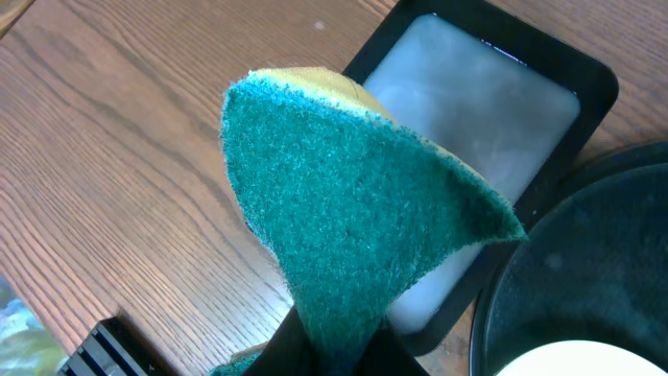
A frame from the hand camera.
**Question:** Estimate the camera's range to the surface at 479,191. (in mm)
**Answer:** Roughly 64mm.

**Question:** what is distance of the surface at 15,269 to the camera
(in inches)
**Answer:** Depth: 13.7in.

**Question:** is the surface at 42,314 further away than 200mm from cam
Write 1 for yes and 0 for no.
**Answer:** 1

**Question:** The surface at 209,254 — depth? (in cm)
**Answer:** I'd estimate 31.9cm.

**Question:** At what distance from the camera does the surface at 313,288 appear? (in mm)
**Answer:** About 68mm from the camera.

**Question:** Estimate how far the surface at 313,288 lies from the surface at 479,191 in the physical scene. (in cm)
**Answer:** I'd say 3.7cm.

